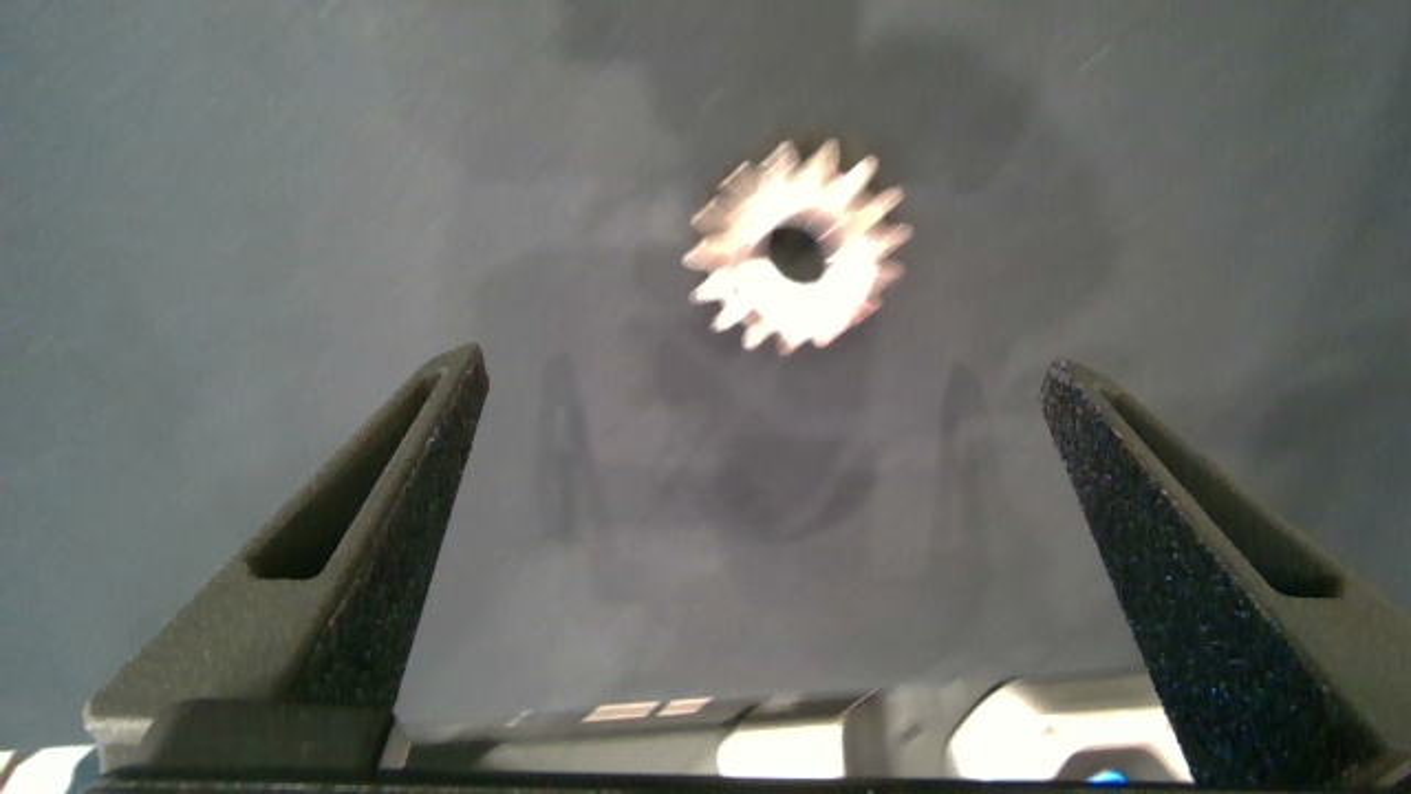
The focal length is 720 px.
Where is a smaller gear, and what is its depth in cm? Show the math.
Pixel: (799, 250)
Edge pixels: (735, 169), (856, 321)
Span in the image = √((856 - 735)² + (321 - 169)²) = 194 px
Physical span ≈ 4.0 cm
Depth = focal length · physical span / span in the image = 720 · 4.0 / 194 = 14.8 cm
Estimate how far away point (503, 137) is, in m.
0.154
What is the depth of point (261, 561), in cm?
7.8
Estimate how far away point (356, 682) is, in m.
0.078
